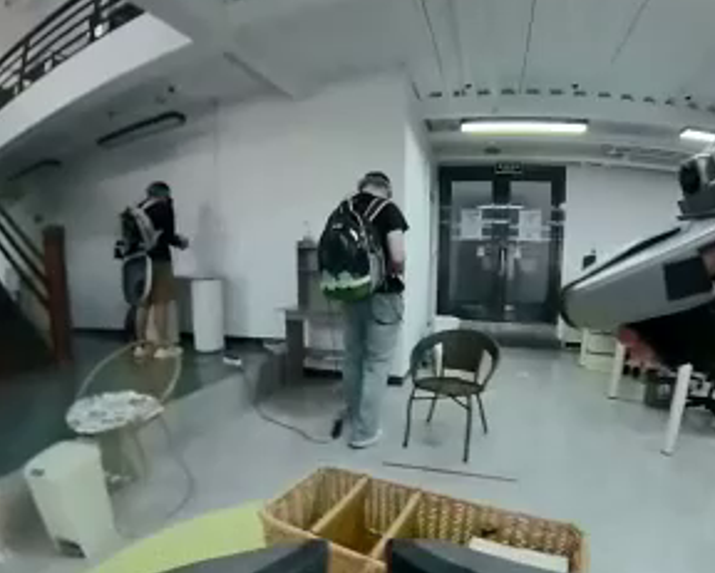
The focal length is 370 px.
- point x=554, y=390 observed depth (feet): 10
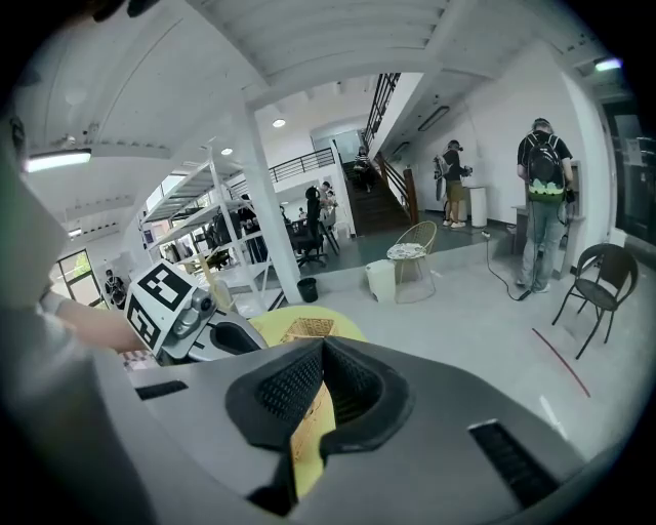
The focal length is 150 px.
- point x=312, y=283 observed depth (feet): 7
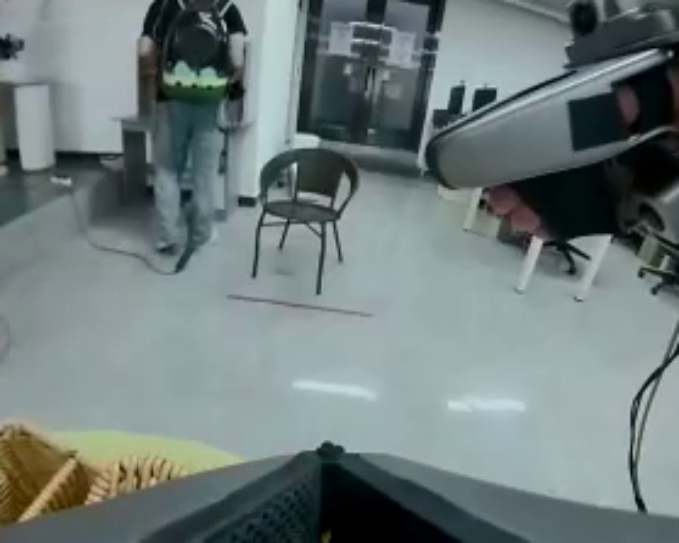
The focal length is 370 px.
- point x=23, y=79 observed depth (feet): 8
